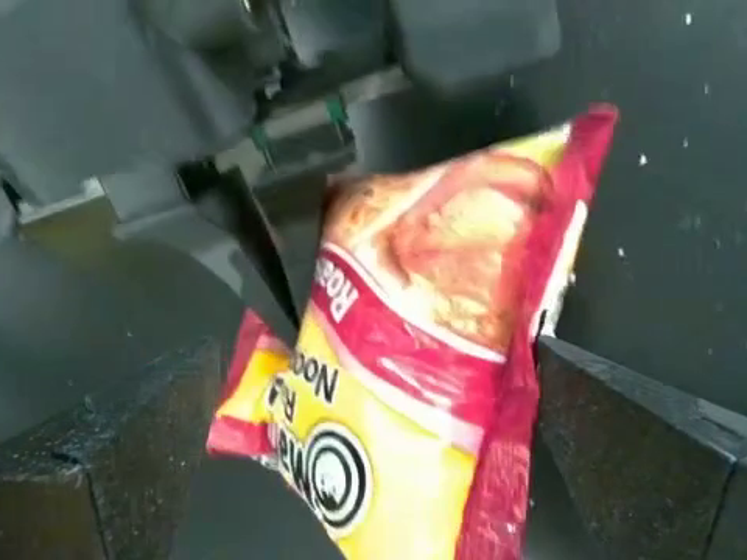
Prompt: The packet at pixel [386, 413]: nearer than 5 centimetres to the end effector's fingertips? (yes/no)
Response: Yes

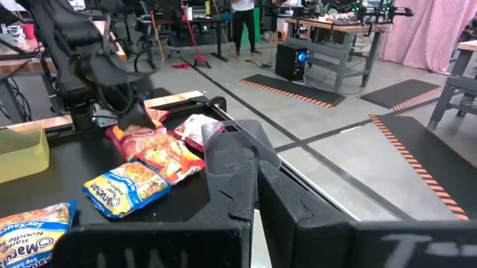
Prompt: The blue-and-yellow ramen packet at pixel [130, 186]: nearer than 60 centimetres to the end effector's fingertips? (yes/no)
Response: Yes

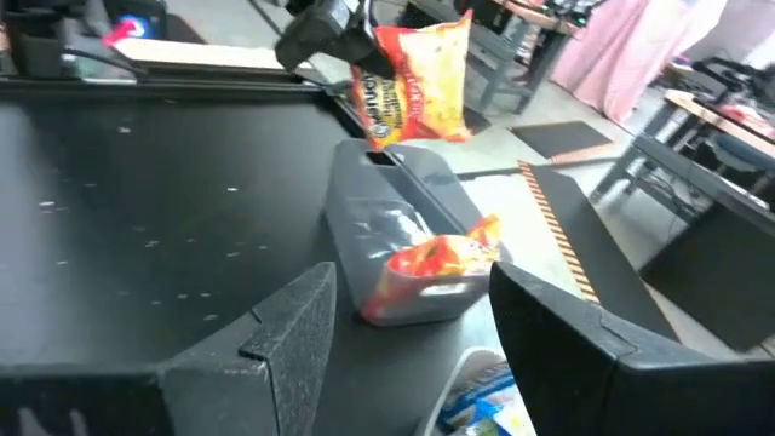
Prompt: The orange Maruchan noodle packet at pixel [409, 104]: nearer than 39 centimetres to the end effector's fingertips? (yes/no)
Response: Yes

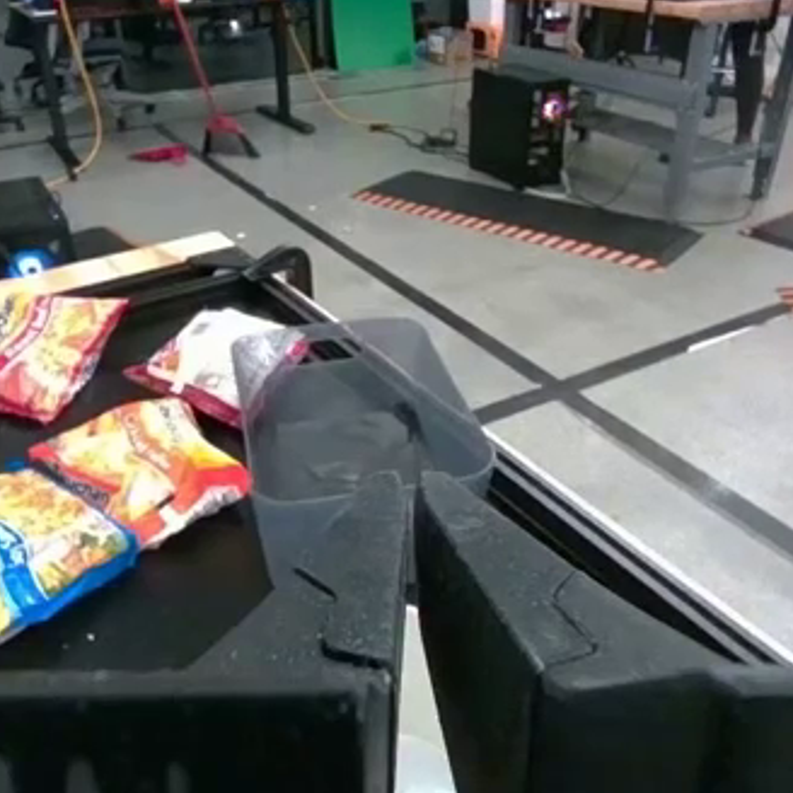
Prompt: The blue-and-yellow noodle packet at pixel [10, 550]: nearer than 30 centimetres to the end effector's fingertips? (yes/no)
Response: No

